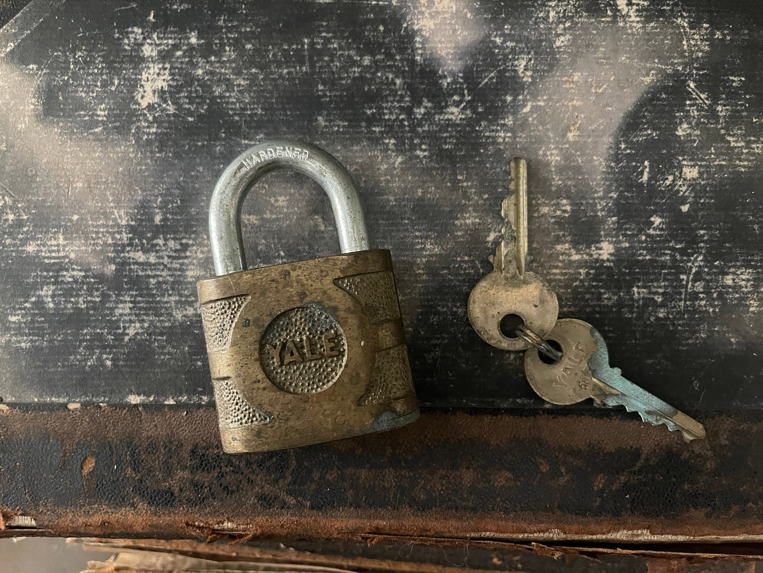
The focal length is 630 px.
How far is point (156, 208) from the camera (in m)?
0.200
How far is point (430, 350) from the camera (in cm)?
20.0
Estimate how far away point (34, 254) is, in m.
0.202
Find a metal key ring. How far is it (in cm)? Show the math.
Pixel: (538, 342)
Edge pixels: (516, 327), (561, 359)
Size in the image = √((561 − 516)² + (359 − 327)²) = 55 px
Actual size ≈ 1.7 cm
Distance = focal length × actual size / size in the image = 630 × 1.7 / 55 = 19.5 cm
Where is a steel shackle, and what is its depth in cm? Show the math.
Pixel: (269, 164)
Edge pixels: (209, 212), (352, 183)
Size in the image = √((352 − 209)² + (212 − 183)²) = 146 px
Actual size ≈ 4.0 cm
Distance = focal length × actual size / size in the image = 630 × 4.0 / 146 = 17.3 cm
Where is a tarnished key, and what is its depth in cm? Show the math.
Pixel: (512, 279)
Edge pixels: (507, 348), (518, 157)
Size in the image = √((518 − 507)² + (348 − 157)²) = 191 px
Actual size ≈ 5.9 cm
Distance = focal length × actual size / size in the image = 630 × 5.9 / 191 = 19.5 cm
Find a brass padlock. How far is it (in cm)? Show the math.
Pixel: (302, 322)
Edge pixels: (270, 142), (322, 441)
Size in the image = √((322 − 270)² + (441 − 142)²) = 303 px
Actual size ≈ 8.2 cm
Distance = focal length × actual size / size in the image = 630 × 8.2 / 303 = 17.0 cm
